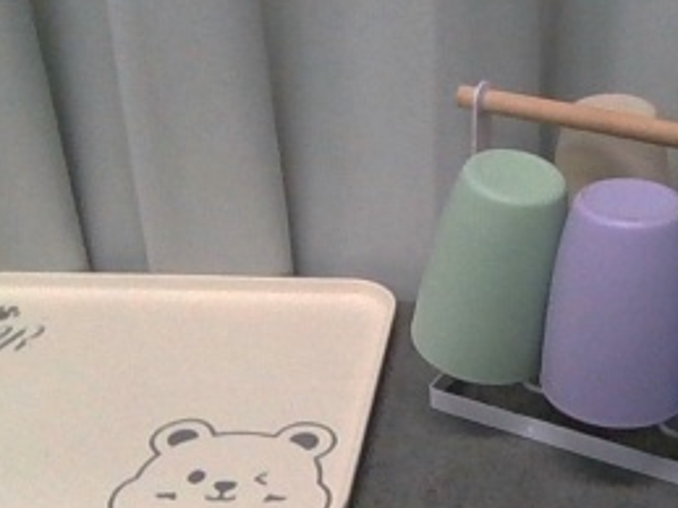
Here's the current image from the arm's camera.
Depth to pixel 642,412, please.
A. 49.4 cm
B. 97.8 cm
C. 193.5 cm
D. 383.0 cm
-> A
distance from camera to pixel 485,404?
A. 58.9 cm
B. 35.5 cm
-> A
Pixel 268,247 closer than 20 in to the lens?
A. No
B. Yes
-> A
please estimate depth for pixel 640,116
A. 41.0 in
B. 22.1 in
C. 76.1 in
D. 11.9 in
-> B
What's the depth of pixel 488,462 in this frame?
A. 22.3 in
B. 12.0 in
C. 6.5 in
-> A
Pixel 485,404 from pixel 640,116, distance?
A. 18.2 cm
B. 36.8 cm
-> A
